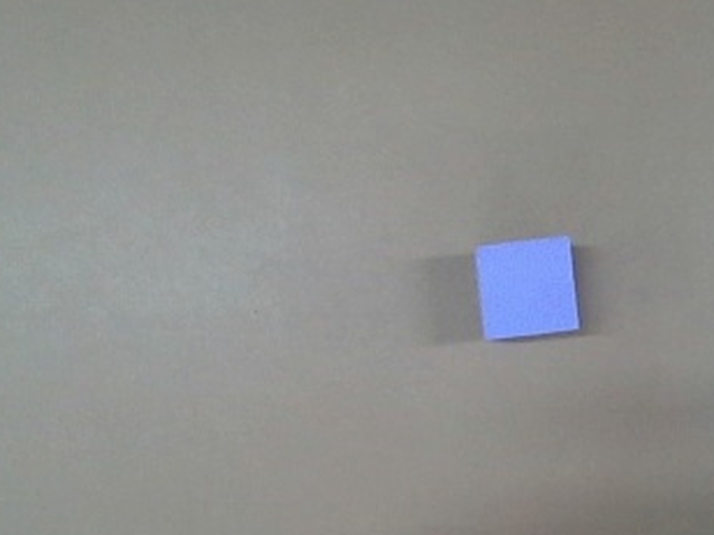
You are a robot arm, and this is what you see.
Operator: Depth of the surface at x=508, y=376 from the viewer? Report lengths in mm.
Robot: 628 millimeters
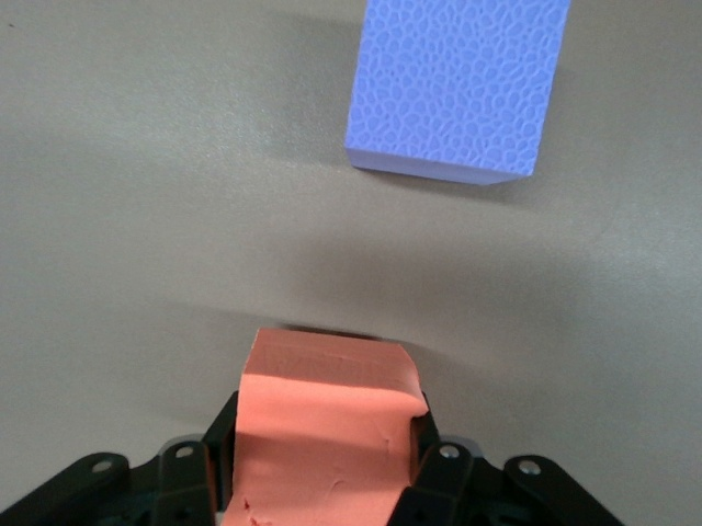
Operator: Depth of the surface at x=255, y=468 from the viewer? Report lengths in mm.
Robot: 144 millimeters
